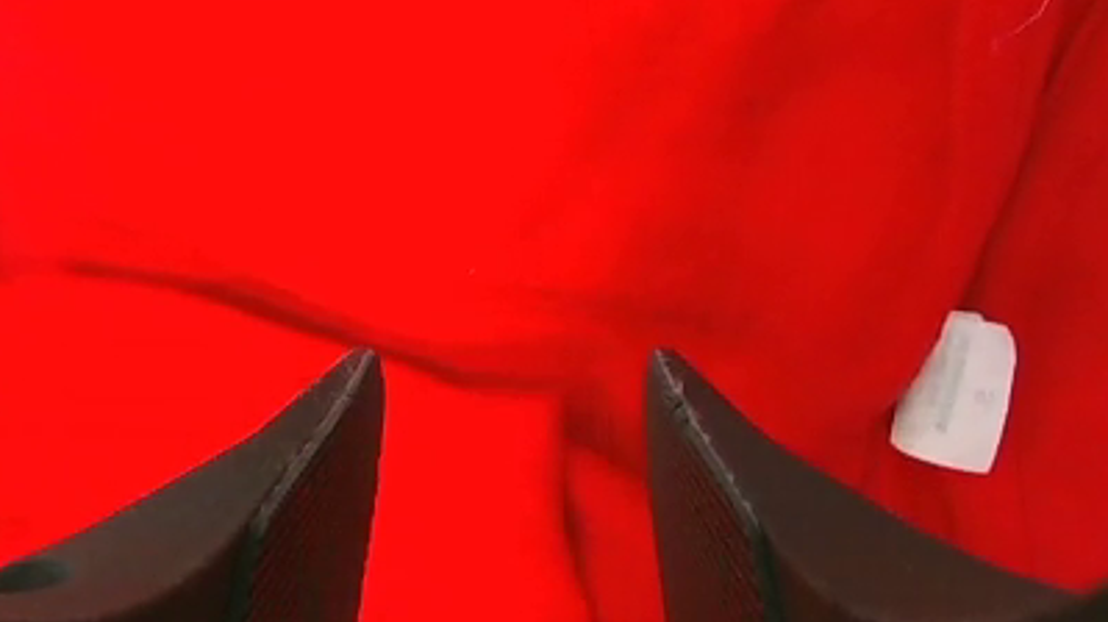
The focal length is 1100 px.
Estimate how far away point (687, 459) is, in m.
0.11
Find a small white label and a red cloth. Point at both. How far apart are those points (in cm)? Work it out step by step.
Small white label: pixel (948, 423), depth ≈ 17.9 cm
Red cloth: pixel (751, 56), depth ≈ 18.7 cm
Difference in the image plane ≈ 6.9 cm
Depth difference = 18.7 - 17.9 = 0.8 cm
Straight-line distance = sqrt(difference in the image plane^2 + depth difference^2) = sqrt(6.9^2 + 0.8^2) = 6.9 cm
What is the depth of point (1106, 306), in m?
0.17
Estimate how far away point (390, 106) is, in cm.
22.2
